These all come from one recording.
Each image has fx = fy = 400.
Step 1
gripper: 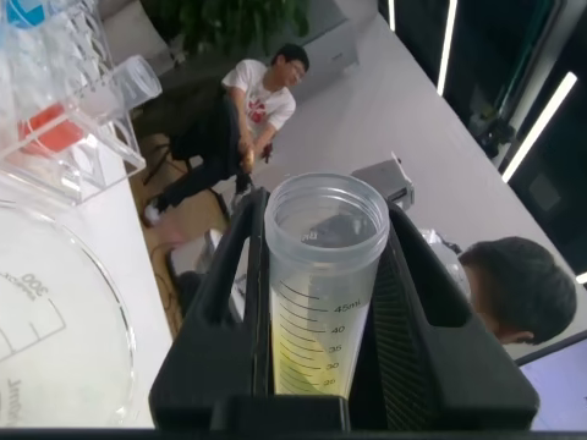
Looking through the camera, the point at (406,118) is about 3.47 meters away.
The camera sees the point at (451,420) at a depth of 0.07 meters.
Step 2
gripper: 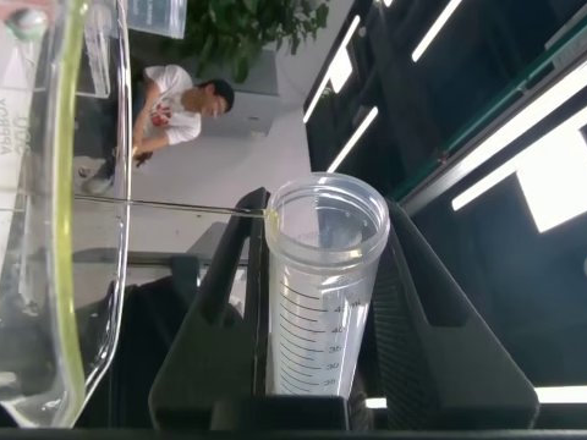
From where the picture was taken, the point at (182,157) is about 3.59 meters away.
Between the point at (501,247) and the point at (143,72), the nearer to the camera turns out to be the point at (143,72).
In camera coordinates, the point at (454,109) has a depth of 3.79 meters.
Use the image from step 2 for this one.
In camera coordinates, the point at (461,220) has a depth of 3.93 meters.
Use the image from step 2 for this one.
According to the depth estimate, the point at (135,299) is 0.76 meters from the camera.
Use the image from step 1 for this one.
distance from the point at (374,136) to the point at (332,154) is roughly 0.40 meters
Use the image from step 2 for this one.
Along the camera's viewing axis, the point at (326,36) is 4.35 meters out.
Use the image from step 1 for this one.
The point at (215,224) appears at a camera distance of 3.25 meters.
